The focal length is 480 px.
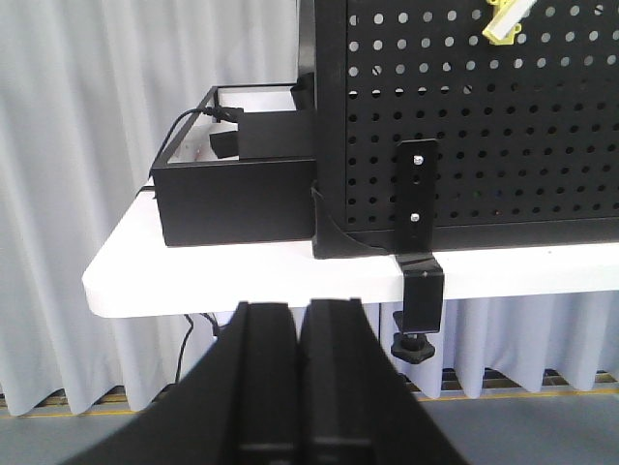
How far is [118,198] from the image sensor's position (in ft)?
3.750

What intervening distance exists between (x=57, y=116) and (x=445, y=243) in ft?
3.114

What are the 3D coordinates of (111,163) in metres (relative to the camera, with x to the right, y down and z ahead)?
(-0.431, -0.112, 1.109)

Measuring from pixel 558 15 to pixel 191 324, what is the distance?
1.124 metres

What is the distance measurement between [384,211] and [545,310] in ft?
3.548

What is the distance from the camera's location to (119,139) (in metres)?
1.109

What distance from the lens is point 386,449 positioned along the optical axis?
0.214 feet

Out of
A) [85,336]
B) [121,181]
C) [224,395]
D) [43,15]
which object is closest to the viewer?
[224,395]

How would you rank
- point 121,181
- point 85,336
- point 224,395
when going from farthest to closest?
point 85,336 > point 121,181 > point 224,395

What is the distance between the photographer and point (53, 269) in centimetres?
119.0

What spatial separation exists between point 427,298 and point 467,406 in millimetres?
1142

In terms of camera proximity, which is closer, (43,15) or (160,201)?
(160,201)

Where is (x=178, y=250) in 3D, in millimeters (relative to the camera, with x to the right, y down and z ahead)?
(-102, 33, 408)

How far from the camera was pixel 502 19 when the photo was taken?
0.300m

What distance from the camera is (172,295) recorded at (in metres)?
0.364

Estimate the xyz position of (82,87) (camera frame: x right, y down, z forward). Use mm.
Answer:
(-458, -263, 1021)

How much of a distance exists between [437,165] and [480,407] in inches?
47.17

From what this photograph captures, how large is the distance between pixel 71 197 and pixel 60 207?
0.048 m

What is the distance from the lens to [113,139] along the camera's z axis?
110.0 centimetres

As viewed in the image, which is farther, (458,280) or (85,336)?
(85,336)

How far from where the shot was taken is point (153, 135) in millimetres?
1066

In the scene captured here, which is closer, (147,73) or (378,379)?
(378,379)

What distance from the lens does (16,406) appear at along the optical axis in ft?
4.295
